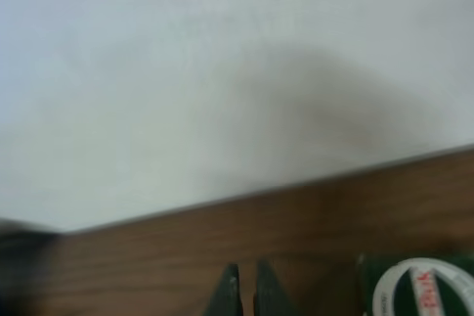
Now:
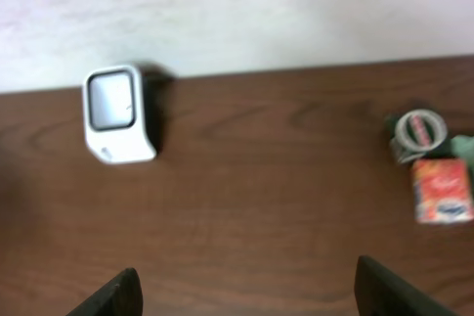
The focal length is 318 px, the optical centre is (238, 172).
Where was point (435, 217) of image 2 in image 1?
out of view
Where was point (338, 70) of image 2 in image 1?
[364, 181]
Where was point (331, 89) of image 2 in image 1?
[363, 222]
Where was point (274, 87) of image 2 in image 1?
[243, 234]
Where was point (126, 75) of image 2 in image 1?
out of view
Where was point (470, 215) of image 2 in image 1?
out of view
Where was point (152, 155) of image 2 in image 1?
out of view
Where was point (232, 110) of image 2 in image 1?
[161, 298]
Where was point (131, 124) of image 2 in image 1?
out of view
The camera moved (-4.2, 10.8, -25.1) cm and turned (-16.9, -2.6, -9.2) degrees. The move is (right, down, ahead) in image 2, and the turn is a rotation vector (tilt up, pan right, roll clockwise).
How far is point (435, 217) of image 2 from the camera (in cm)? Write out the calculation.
In image 1: out of view, so can't triangulate
Depth ≈ 36.7 cm
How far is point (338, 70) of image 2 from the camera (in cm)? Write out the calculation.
In image 1: (364, 181)
Lens distortion: small
Without the rotation = (364, 181) rotated by (16.9, 2.6, 9.2) degrees = (389, 107)
Parallax in x = 389 - 338 = 51 px
Pixels from centre = 389 - 238 = 151 px
Depth = (focal length * move right - pixels from centre * move ahead) / parallax = (318 * (-4.2) - 151 * (-25.1)) / 51 = (-1335.6 - (-3790.1)) / 51 = 2454.5 / 51 = 48.1 cm
